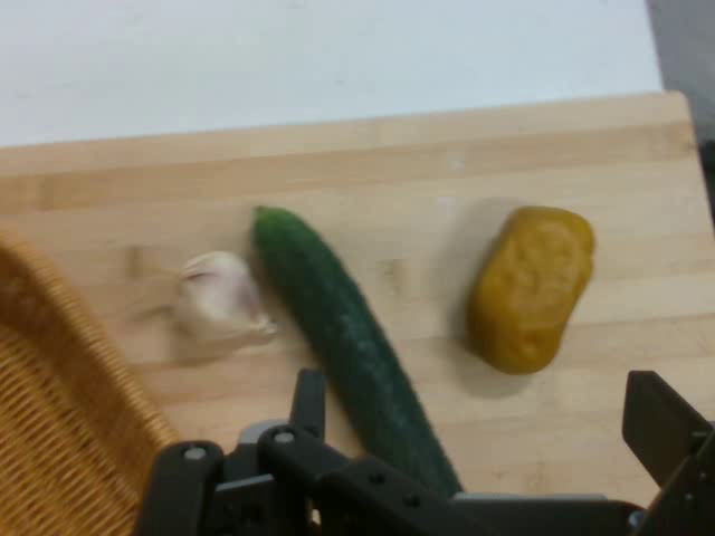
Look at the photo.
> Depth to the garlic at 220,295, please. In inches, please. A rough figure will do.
15 inches
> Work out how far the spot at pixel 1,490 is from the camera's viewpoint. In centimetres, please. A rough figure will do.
37 centimetres
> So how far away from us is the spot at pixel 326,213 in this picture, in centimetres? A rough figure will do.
42 centimetres
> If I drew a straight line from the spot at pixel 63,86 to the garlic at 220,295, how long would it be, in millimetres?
192 millimetres
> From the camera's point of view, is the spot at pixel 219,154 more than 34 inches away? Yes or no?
no
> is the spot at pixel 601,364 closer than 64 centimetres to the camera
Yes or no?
yes
